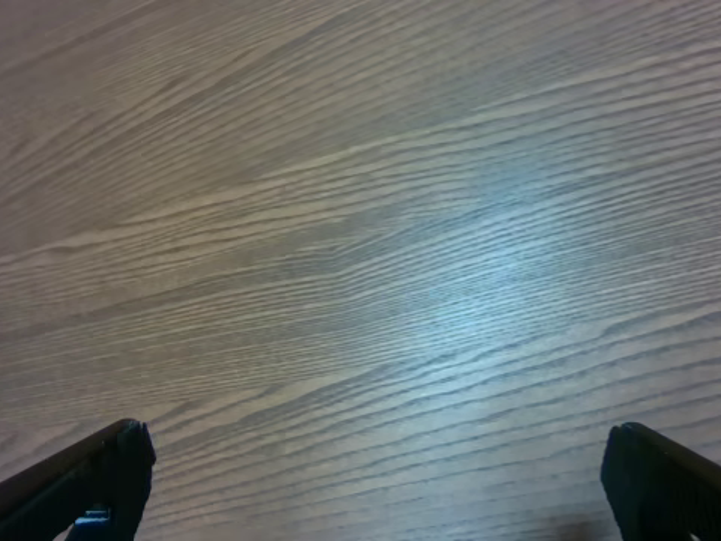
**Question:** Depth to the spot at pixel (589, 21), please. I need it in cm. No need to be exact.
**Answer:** about 33 cm

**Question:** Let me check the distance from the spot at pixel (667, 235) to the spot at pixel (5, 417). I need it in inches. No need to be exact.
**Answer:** about 21 in

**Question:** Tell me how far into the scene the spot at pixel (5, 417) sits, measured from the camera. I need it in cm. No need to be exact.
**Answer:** about 44 cm

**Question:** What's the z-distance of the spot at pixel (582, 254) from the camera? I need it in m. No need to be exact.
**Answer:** about 0.30 m

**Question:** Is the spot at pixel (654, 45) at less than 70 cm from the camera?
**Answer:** yes

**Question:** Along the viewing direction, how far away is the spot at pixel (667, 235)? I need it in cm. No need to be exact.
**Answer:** about 29 cm

